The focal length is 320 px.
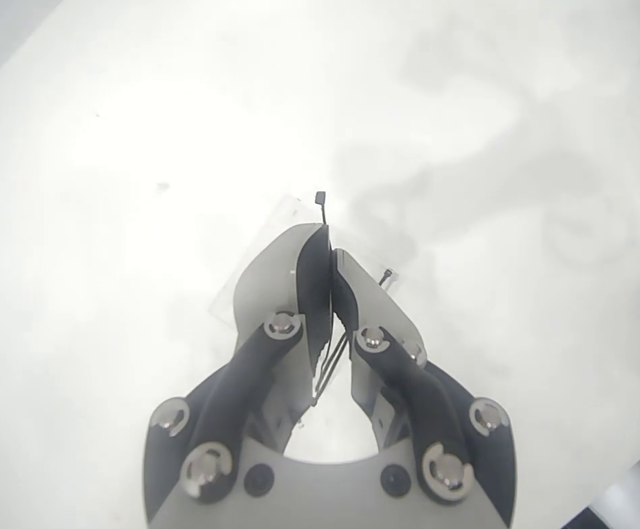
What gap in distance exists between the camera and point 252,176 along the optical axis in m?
0.245

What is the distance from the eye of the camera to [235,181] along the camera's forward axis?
0.247 m

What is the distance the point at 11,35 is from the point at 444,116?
0.374 m

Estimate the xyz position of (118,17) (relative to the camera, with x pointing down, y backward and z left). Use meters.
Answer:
(-0.198, -0.246, 0.163)

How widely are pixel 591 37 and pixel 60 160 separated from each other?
429mm

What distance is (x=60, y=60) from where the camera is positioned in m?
0.252

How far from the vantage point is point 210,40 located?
242 millimetres

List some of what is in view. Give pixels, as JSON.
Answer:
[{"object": "clear plastic sheet", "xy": [226, 299]}, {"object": "black zip tie", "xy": [322, 197]}]

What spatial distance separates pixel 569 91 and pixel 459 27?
0.095 meters

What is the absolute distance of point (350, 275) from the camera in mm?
114

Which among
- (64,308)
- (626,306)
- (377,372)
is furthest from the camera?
(64,308)

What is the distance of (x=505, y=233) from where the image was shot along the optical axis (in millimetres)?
230

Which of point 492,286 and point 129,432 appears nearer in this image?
point 492,286

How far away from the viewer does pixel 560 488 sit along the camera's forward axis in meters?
0.232

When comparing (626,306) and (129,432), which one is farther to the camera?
(129,432)

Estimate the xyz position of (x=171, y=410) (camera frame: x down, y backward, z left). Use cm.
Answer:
(3.5, -7.7, 3.5)

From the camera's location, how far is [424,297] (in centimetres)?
23.8

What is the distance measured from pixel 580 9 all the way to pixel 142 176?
364mm
